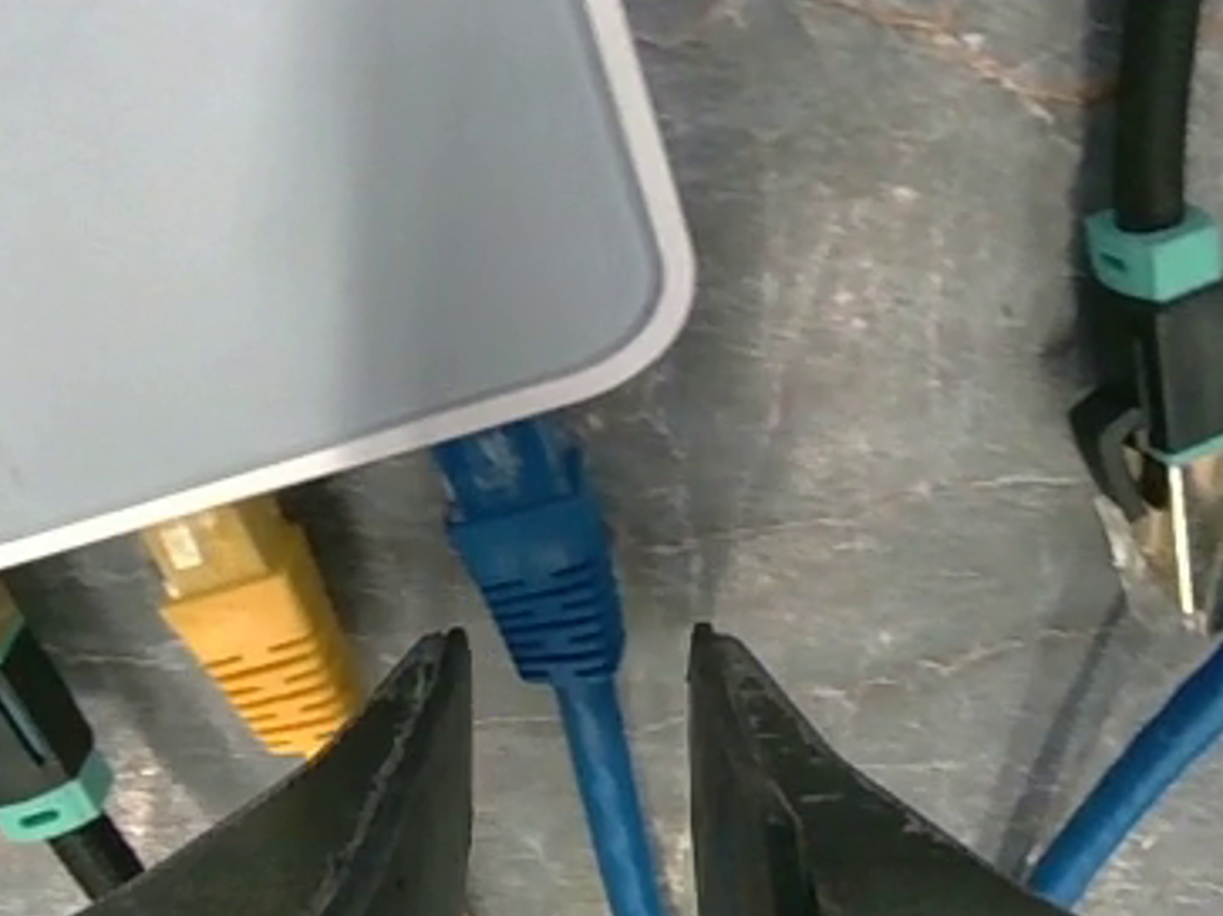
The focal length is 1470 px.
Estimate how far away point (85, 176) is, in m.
0.12
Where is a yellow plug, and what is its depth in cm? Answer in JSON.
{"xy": [244, 591], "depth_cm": 14.1}
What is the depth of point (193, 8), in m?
0.11
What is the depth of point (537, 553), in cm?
14.2
